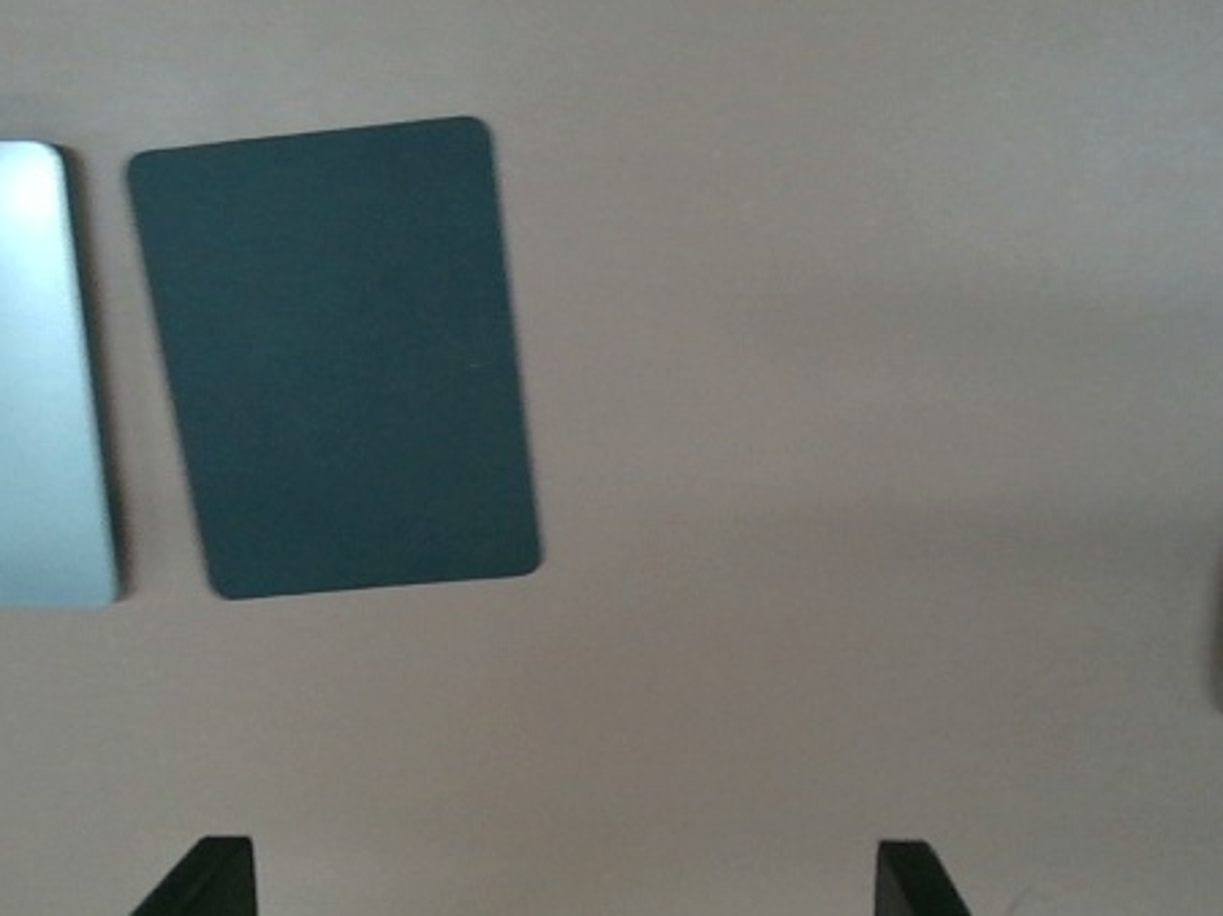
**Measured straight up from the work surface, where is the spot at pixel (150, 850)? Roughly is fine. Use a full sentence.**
Relative to the work surface, the height of the spot at pixel (150, 850) is 0 inches.

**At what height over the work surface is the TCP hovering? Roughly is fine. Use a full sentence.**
The tool tip's height over the work surface is 13 inches.

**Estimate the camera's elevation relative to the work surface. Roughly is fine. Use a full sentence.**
The lens's height over the work surface is 19 inches.

